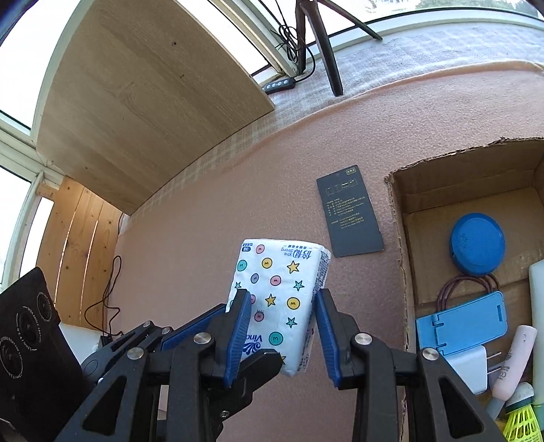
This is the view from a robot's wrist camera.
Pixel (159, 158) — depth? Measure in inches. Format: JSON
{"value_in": 17.8}

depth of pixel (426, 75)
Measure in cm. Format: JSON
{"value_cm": 21.1}

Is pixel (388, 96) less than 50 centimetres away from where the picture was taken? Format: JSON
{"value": true}

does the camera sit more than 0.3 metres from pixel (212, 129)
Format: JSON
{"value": true}

